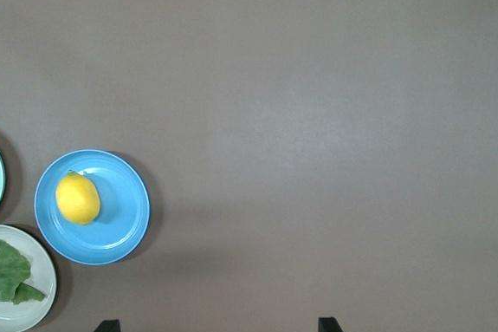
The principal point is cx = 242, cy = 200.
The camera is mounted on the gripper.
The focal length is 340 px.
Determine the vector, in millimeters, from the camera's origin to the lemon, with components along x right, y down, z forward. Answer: (-260, -3, 524)
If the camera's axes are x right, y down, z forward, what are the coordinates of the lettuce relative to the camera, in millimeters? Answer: (-424, 120, 580)
